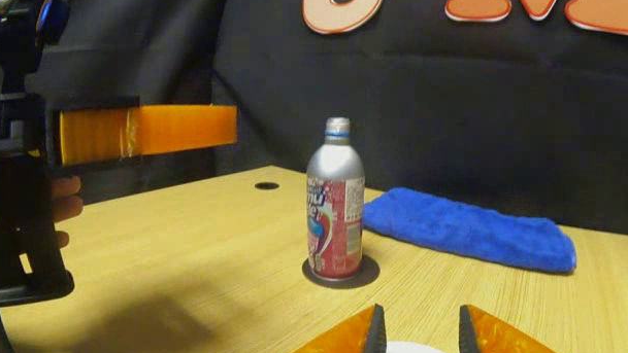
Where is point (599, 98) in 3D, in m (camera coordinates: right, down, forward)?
(0.418, -0.138, 0.342)

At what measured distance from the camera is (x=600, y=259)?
1.063 ft

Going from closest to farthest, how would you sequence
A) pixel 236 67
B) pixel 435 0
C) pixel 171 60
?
pixel 435 0
pixel 171 60
pixel 236 67

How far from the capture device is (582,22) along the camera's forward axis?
32.1 centimetres

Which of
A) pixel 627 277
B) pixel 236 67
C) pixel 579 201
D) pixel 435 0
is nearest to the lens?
pixel 627 277

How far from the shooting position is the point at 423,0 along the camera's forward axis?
1.705 feet

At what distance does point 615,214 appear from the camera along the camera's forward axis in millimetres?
371

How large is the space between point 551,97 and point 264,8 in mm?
830

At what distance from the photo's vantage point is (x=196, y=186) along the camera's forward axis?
753 mm

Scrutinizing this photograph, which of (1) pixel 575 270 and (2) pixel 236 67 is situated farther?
(2) pixel 236 67

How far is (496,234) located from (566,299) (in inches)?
6.53

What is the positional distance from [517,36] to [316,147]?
53.0 centimetres

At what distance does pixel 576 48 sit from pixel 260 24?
83.8cm

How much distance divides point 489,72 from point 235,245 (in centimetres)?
51.1

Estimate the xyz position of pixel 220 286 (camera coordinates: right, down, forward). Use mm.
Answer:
(-118, 142, 359)

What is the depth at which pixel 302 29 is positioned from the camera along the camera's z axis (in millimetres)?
761

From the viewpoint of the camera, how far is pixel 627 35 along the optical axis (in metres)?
0.272

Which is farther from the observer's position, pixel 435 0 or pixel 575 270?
pixel 435 0

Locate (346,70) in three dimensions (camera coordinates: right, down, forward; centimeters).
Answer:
(6.2, -26.1, 68.5)

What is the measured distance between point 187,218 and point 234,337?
0.337 m

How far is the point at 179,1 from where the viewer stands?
848mm

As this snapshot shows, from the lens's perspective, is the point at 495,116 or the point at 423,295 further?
the point at 495,116

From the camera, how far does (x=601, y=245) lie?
359mm
